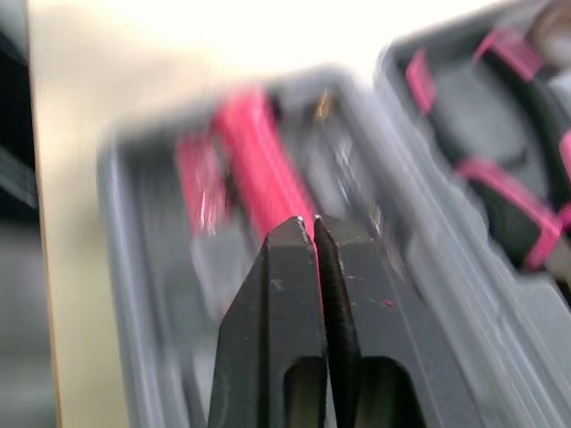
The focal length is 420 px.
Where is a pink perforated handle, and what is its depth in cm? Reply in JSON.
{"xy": [274, 195], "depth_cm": 15.9}
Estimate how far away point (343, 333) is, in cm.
6.1
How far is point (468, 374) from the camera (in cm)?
13.0
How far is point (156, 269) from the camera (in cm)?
17.0
